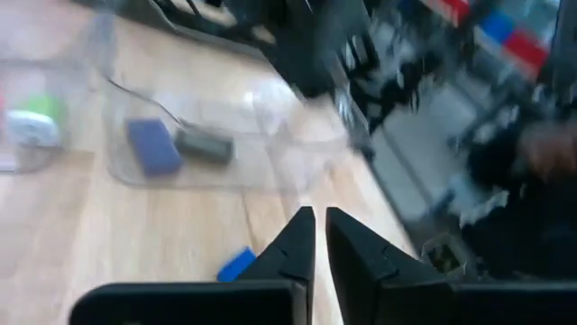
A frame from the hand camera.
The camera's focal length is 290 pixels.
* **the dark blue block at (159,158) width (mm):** 41
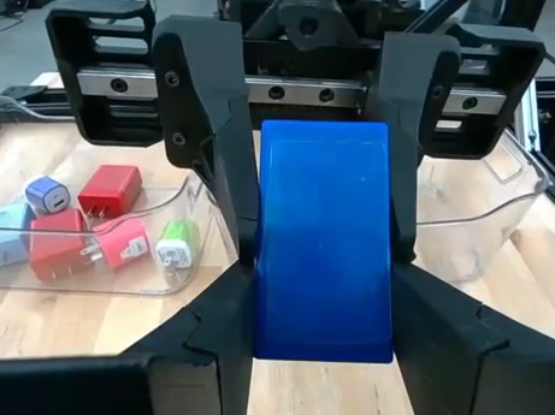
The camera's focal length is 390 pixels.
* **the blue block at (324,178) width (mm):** 33
